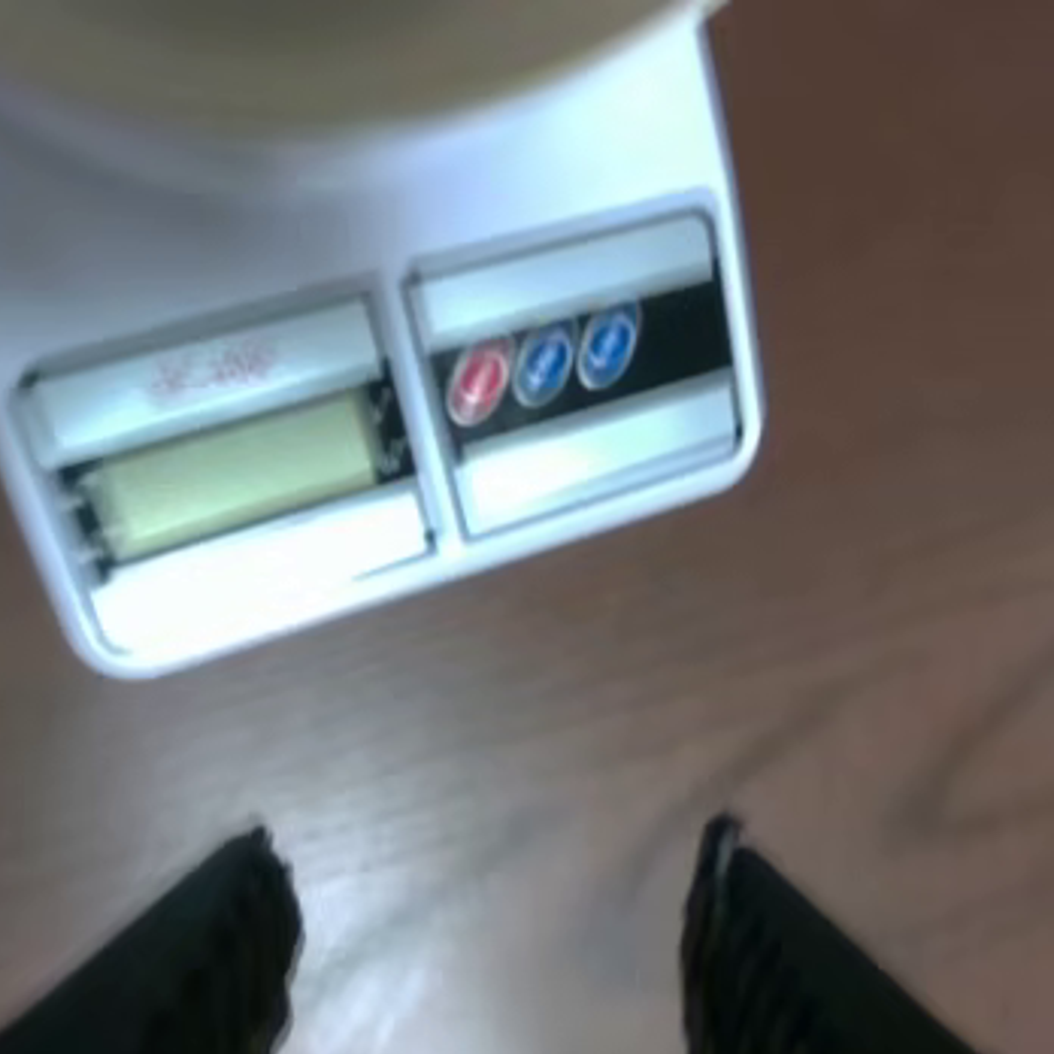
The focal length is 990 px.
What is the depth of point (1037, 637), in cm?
27.2
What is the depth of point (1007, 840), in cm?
28.0
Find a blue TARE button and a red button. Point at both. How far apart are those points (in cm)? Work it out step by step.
Blue TARE button: at (607, 352), depth ≈ 20.4 cm
Red button: at (480, 380), depth ≈ 19.7 cm
Difference across the image ≈ 2.7 cm
Depth difference = 20.4 - 19.7 = 0.7 cm
Straight-line distance = √(difference across the image² + depth difference²) = √(2.7² + 0.7²) = 2.8 cm
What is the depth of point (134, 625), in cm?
18.8
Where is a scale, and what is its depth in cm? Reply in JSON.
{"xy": [352, 380], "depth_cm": 19.0}
